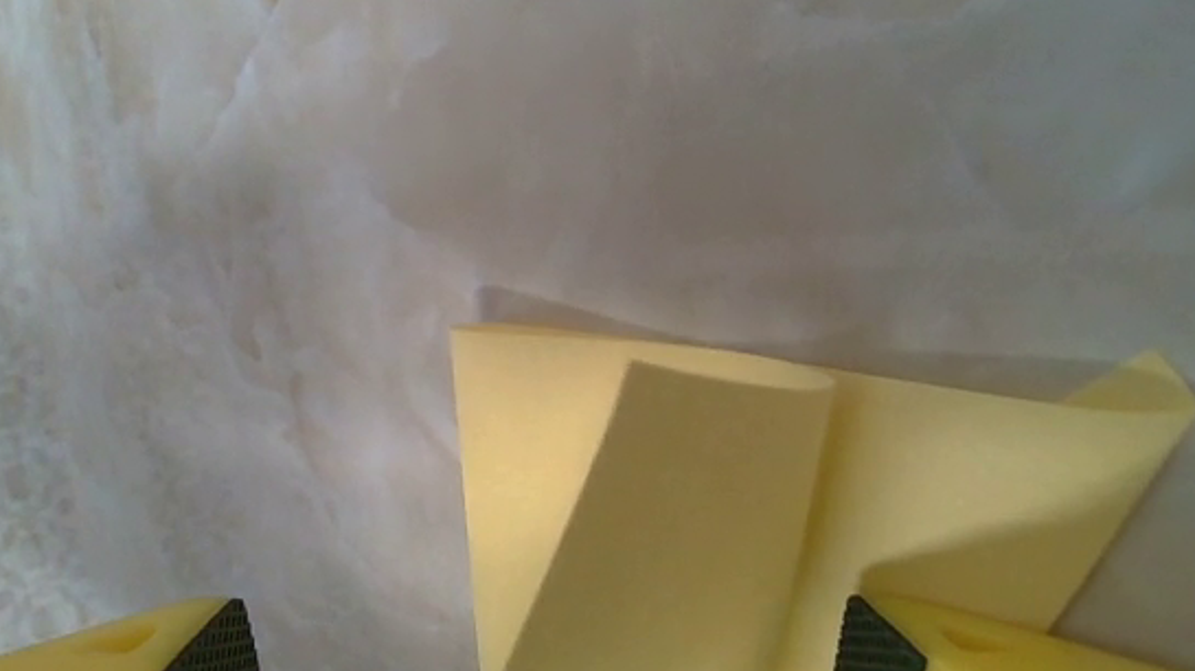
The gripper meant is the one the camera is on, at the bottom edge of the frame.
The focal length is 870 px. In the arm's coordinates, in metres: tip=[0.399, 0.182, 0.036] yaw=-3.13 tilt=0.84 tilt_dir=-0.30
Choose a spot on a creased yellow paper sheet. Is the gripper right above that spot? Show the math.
Creased yellow paper sheet: at (683, 507)
Spot straight below the gripper: (687, 563)
Offset right in the picture ≈ -0.002 m
Offset up in the picture ≈ 0.007 m
Picture right, in the arm's axes = (cos(yaw), sin(yaw)) = (cos(-3.13), sin(-3.13)) = (-1.000, -0.012)
Picture up, in the arm's axes = (-sin(yaw), cos(yaw)) = (0.012, -1.000)
Move = offset right * picture right + offset up * picture up = -0.002 * (-1.000, -0.012) + 0.007 * (0.012, -1.000) = (0.002, -0.007) m
Goal = tip + move = (0.399, 0.182) + (0.002, -0.007) = (0.401, 0.175) m
Distance to move = sqrt(0.002^2 + (-0.007)^2) = 0.007 m
Lined up (within 0.02 m)? 0.007 < 0.02, so yes
